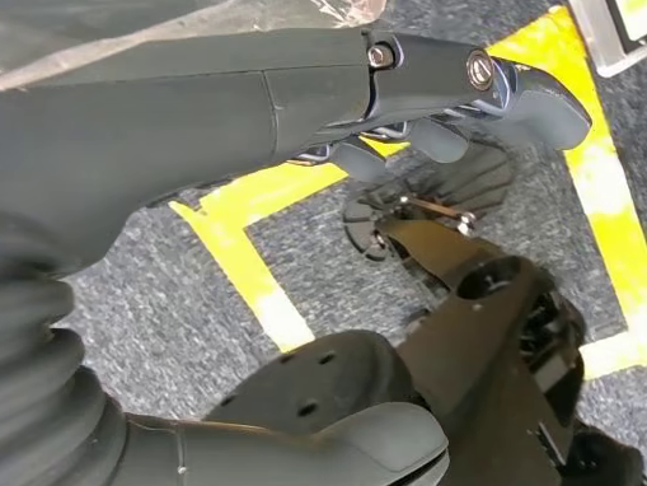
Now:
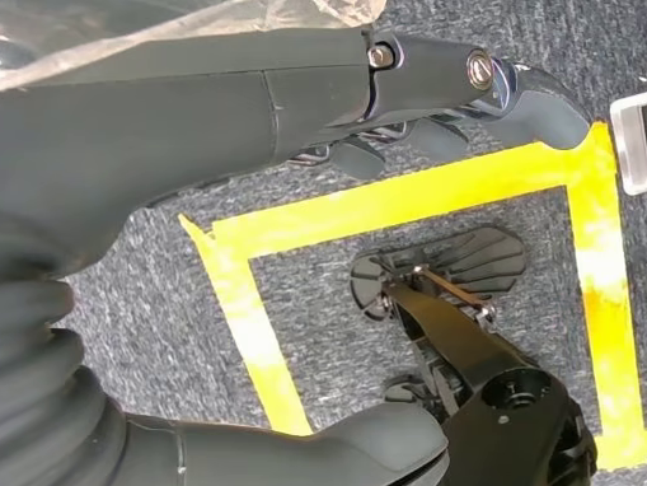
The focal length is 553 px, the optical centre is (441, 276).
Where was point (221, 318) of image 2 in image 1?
[233, 291]
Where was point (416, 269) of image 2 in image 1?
[402, 199]
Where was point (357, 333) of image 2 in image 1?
[365, 279]
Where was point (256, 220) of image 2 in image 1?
[240, 187]
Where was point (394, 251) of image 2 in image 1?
[379, 187]
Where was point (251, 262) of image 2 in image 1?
[246, 231]
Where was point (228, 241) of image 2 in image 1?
[219, 213]
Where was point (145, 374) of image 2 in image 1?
[178, 359]
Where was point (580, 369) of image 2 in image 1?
[592, 269]
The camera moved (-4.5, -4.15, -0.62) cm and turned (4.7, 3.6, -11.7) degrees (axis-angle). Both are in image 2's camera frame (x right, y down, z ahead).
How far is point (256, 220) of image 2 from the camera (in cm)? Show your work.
In image 1: (240, 187)
Lens distortion: small
Corrected for the turn = (240, 187) rotated by (-4.7, -3.6, 11.7) degrees = (221, 188)
Parallax in x = 221 - 256 = -35 px
Pixels from centre = 221 - 441 = -220 px
Depth = (focal length · move right - pixels from centre · move ahead) / parallax = (553 · (-4.5) - (-220) · (-0.62)) / (-35) = (-2488.5 - 136.4) / (-35) = -2624.9 / (-35) = 75.0 cm
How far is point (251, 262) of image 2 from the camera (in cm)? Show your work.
In image 1: (246, 231)
Lens distortion: small
Corrected for the turn = (246, 231) rotated by (-4.7, -3.6, 11.7) degrees = (217, 233)
Parallax in x = 217 - 251 = -34 px
Pixels from centre = 217 - 441 = -224 px
Depth = (focal length · move right - pixels from centre · move ahead) / parallax = (553 · (-4.5) - (-224) · (-0.62)) / (-34) = (-2488.5 - 138.88) / (-34) = -2627.38 / (-34) = 77.3 cm
